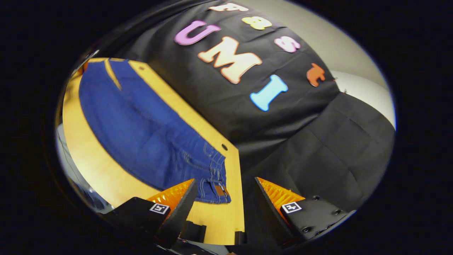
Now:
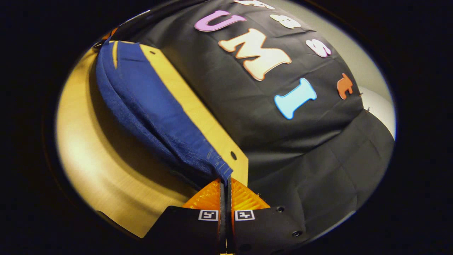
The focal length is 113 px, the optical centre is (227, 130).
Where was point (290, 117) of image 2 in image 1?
[266, 109]
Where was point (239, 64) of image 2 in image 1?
[217, 72]
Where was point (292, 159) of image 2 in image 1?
[277, 145]
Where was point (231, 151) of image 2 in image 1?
[222, 144]
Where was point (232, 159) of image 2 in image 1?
[223, 149]
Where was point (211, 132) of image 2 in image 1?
[203, 130]
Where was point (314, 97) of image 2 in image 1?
[285, 89]
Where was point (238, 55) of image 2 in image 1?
[215, 64]
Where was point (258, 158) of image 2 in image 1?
[247, 148]
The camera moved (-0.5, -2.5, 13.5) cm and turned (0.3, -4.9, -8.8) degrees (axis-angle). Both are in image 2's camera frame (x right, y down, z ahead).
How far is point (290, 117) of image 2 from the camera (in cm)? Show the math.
In image 1: (266, 109)
Lens distortion: too large to triangulate
Estimated depth: about 56.8 cm
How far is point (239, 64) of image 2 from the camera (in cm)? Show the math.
In image 1: (217, 72)
Lens distortion: too large to triangulate
Estimated depth: about 48.9 cm
